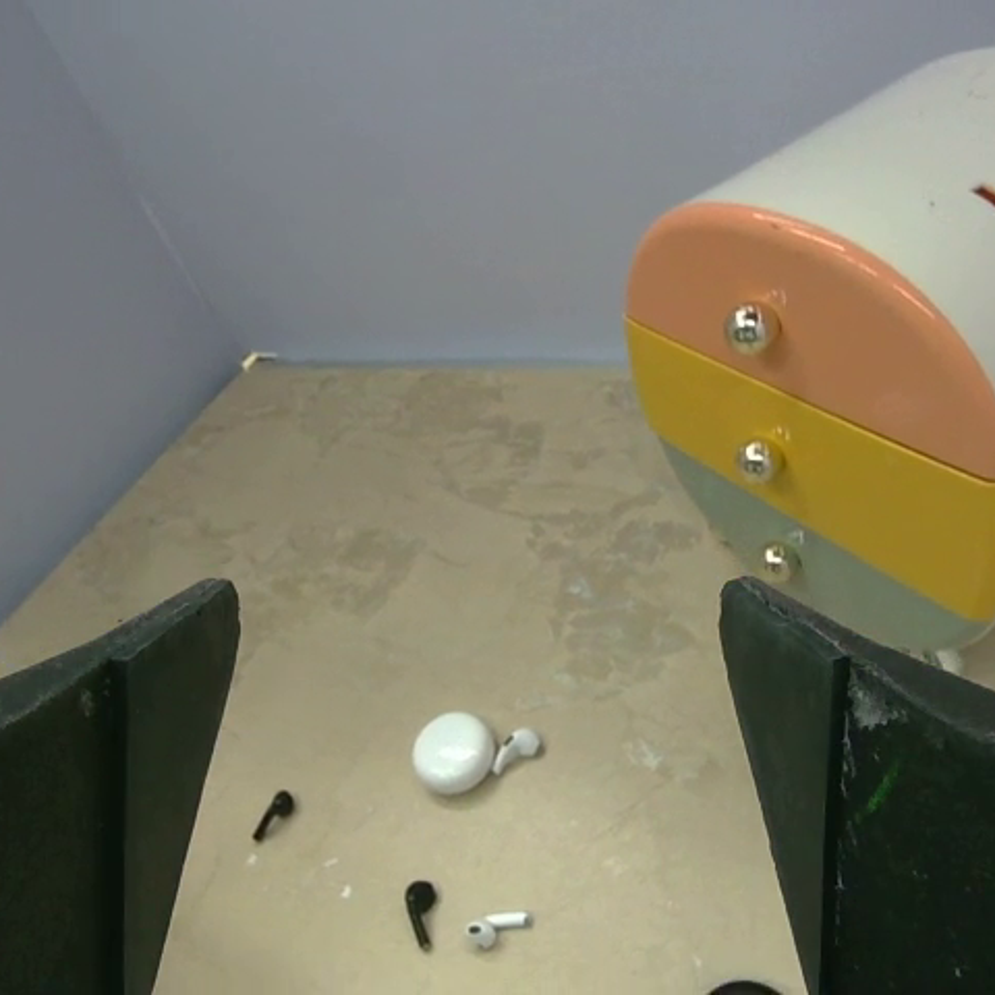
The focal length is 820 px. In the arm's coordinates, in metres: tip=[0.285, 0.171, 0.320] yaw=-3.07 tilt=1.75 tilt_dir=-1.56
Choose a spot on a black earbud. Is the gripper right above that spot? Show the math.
Black earbud: pixel (285, 803)
Spot straight below the gripper: below the picture
Error right in the picture ~ -0.230 m
Error up in the picture ~ 0.157 m
Picture right, in the arm's axes = (cos(yaw), sin(yaw)) = (cos(-3.07), sin(-3.07)) = (-0.997, -0.072)
Picture up, in the arm's axes = (-sin(yaw), cos(yaw)) = (0.072, -0.997)
Move = error right * picture right + error up * picture up = -0.230 * (-0.997, -0.072) + 0.157 * (0.072, -0.997) = (0.241, -0.140) m
Goal = tip + move = (0.285, 0.171) + (0.241, -0.140) = (0.526, 0.031) m
Distance to move = sqrt(0.241**2 + (-0.140)**2) = 0.279 m
Lined up (within 0.02 m)? 0.279 >= 0.02, so no
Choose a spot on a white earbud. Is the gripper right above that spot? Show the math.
White earbud: pixel (481, 931)
Spot straight below the gripper: below the picture
Error right in the picture ~ -0.102 m
Error up in the picture ~ 0.064 m
Picture right, in the arm's axes = (cos(yaw), sin(yaw)) = (cos(-3.07), sin(-3.07)) = (-0.997, -0.072)
Picture up, in the arm's axes = (-sin(yaw), cos(yaw)) = (0.072, -0.997)
Move = error right * picture right + error up * picture up = -0.102 * (-0.997, -0.072) + 0.064 * (0.072, -0.997) = (0.106, -0.056) m
Goal = tip + move = (0.285, 0.171) + (0.106, -0.056) = (0.391, 0.115) m
Distance to move = sqrt(0.106**2 + (-0.056)**2) = 0.120 m
Lined up (within 0.02 m)? 0.120 >= 0.02, so no
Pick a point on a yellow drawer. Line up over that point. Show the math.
Yellow drawer: pixel (933, 527)
Spot straight below the gripper: below the picture
Error right in the picture ~ 0.136 m
Error up in the picture ~ 0.139 m
Picture right, in the arm's axes = (cos(yaw), sin(yaw)) = (cos(-3.07), sin(-3.07)) = (-0.997, -0.072)
Picture up, in the arm's axes = (-sin(yaw), cos(yaw)) = (0.072, -0.997)
Move = error right * picture right + error up * picture up = 0.136 * (-0.997, -0.072) + 0.139 * (0.072, -0.997) = (-0.126, -0.148) m
Goal = tip + move = (0.285, 0.171) + (-0.126, -0.148) = (0.159, 0.023) m
Distance to move = sqrt((-0.126)**2 + (-0.148)**2) = 0.194 m
Lined up before moving (within 0.02 m)? 0.194 >= 0.02, so no
